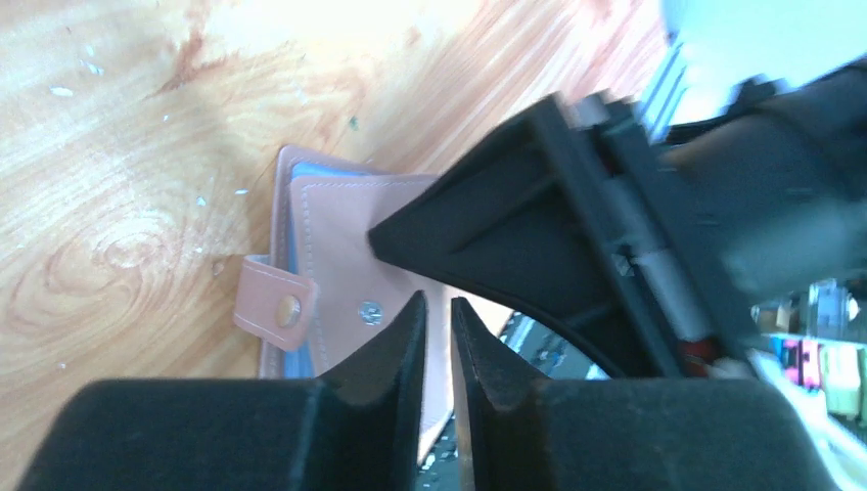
Along the camera's viewing axis, the strap @ [275, 302] is 14 centimeters out.
To be in line with the strap @ [275, 302], the fingertips should slide 5 centimeters left.
